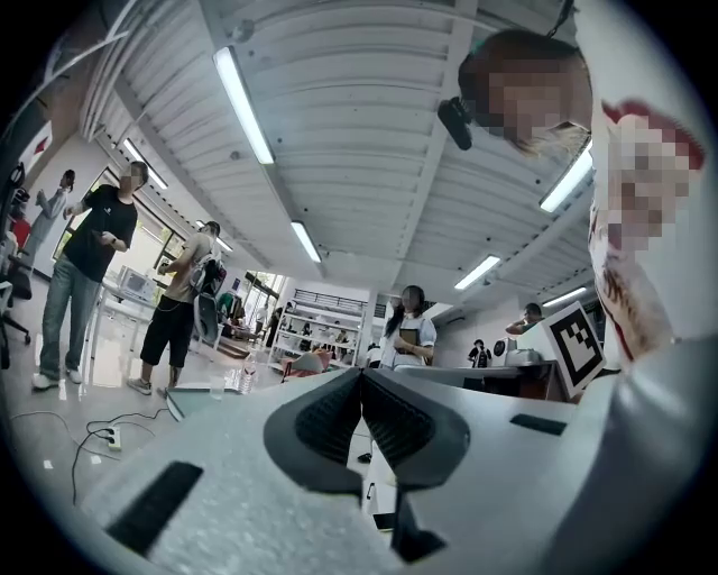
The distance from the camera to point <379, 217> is 2.53 meters.
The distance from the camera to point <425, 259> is 3.31 meters.
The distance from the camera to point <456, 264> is 3.19 meters.
